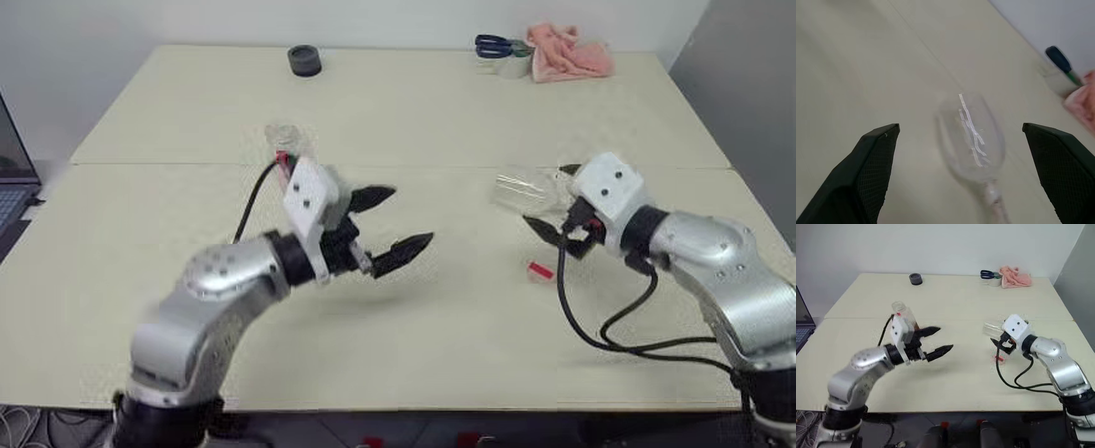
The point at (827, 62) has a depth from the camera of 20.1 centimetres.
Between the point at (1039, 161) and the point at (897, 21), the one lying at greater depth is the point at (897, 21).
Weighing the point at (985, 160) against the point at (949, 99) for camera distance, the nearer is the point at (985, 160).
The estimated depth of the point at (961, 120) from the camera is 24.3 centimetres.
